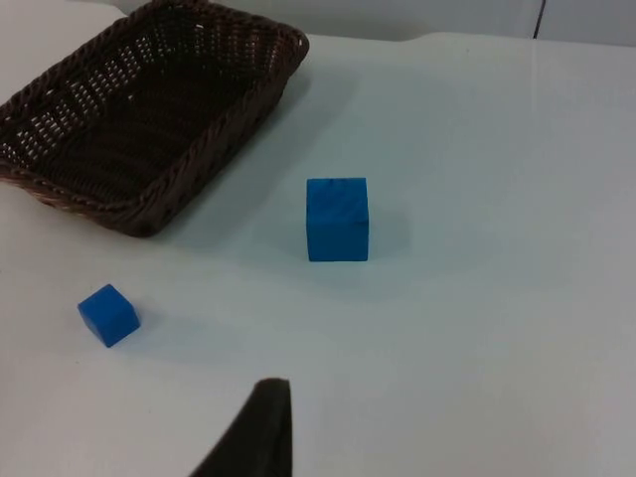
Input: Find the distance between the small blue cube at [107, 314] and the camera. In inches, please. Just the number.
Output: 17.5
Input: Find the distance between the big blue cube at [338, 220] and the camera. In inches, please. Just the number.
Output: 18.4
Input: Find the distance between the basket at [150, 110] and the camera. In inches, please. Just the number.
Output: 24.6
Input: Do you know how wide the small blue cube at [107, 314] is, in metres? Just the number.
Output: 0.035
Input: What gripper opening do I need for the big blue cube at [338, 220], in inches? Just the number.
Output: 1.9
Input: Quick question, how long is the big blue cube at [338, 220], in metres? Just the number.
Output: 0.068
